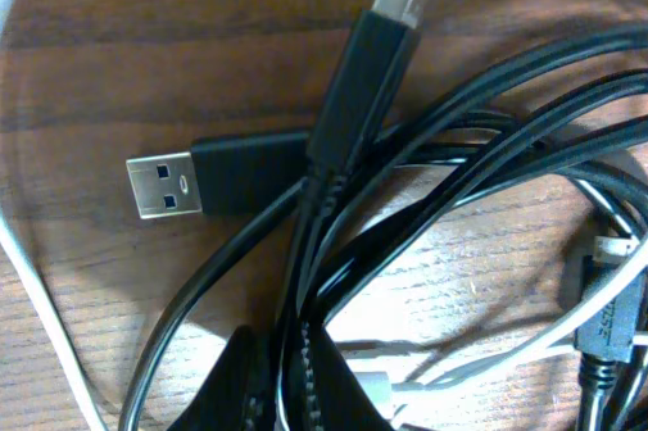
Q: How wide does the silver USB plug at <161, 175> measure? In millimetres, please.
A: about 13 mm
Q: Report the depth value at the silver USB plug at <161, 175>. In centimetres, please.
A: about 8.2 cm
